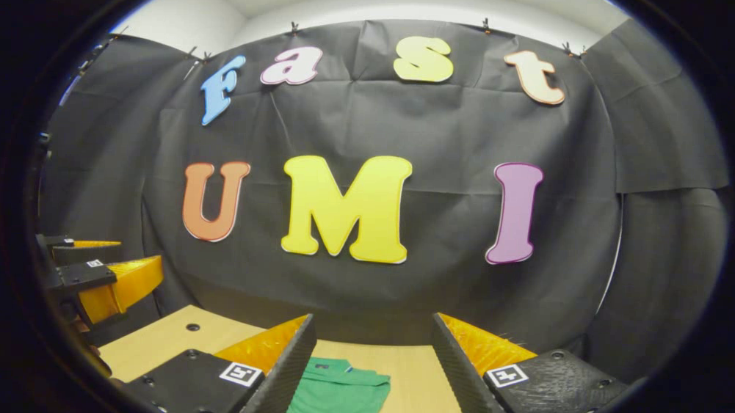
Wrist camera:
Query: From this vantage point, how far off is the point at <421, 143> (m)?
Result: 0.600 meters
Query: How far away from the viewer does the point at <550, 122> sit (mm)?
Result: 528 millimeters
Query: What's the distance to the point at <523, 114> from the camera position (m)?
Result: 0.560 meters
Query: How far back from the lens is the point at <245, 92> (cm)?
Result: 69.2 centimeters
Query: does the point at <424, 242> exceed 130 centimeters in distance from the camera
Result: no
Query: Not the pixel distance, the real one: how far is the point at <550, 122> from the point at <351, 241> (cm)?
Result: 74.1 centimeters
